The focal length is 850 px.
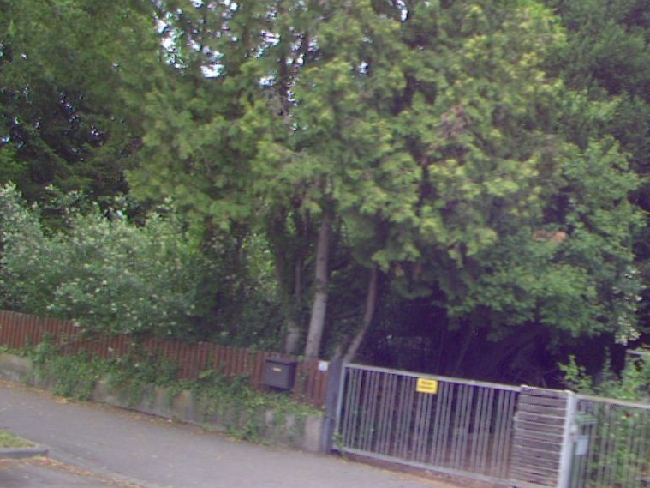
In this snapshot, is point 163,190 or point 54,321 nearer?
point 163,190

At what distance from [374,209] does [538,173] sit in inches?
74.8

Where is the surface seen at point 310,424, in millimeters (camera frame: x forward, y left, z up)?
(10227, 166, -2097)

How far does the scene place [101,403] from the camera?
12739mm

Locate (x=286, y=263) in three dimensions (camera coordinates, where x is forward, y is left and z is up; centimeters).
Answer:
(1090, 45, -25)

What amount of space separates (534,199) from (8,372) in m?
9.30

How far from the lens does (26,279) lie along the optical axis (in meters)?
15.1

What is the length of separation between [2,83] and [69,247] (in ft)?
13.3

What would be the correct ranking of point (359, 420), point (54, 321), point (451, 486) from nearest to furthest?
point (451, 486) → point (359, 420) → point (54, 321)

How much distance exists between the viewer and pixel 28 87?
58.9ft

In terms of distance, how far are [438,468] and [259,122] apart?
4.02 metres

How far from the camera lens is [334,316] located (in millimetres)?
11091

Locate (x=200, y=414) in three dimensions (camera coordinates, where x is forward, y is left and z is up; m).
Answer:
(11.43, 1.62, -2.18)

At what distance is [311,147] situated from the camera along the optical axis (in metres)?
10.4

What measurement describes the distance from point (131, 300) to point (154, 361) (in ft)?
4.71

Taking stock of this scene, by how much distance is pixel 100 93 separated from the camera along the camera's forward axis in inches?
420

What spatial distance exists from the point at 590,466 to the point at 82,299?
7.77m

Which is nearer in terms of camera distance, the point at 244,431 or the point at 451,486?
the point at 451,486

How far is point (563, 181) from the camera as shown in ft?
34.8

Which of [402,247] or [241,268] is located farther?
[241,268]

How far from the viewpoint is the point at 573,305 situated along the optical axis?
37.0 ft

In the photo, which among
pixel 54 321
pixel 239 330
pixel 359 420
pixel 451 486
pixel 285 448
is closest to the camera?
pixel 451 486

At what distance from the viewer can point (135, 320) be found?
12279 mm
